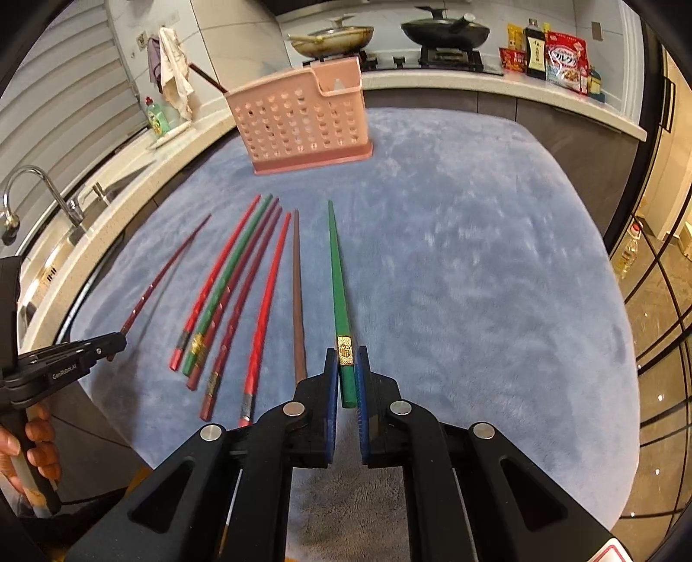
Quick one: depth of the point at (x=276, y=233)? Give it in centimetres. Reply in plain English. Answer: I'd estimate 27.6 cm.
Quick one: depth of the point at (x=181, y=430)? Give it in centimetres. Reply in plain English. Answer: I'd estimate 16.1 cm.
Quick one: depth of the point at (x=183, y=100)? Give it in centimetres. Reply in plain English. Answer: I'd estimate 65.5 cm.
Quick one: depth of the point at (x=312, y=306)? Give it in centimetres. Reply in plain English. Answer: I'd estimate 21.1 cm.
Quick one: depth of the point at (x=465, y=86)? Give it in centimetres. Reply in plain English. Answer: I'd estimate 51.7 cm.
